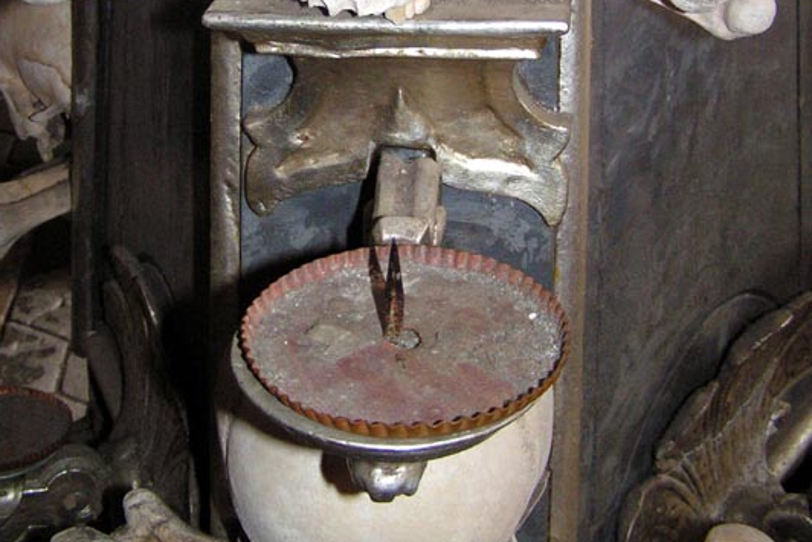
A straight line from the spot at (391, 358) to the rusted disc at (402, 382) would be 1.5cm long.
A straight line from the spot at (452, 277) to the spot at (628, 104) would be 22.2cm long.
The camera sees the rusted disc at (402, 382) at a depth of 73.5cm.
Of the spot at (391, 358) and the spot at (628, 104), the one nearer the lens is the spot at (391, 358).
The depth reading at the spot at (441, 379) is 73.6cm.
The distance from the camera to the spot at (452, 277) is 79.4cm.
